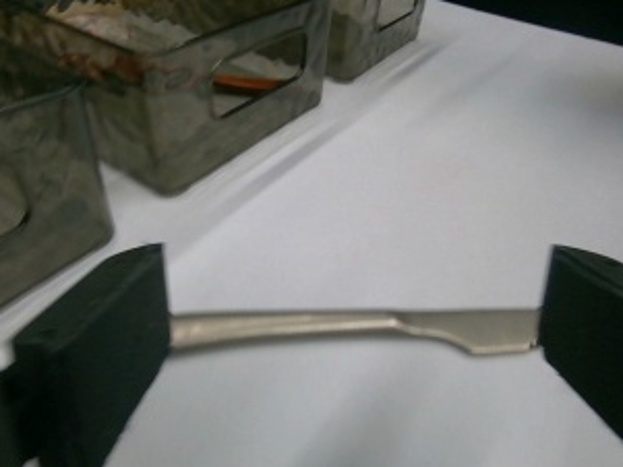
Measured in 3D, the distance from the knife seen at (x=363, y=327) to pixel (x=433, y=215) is 3.7 inches.
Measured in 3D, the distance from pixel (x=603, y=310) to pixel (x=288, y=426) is 4.4 inches.
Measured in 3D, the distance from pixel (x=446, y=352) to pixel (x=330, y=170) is 5.2 inches.
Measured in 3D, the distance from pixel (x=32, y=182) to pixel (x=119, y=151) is 3.0 inches.
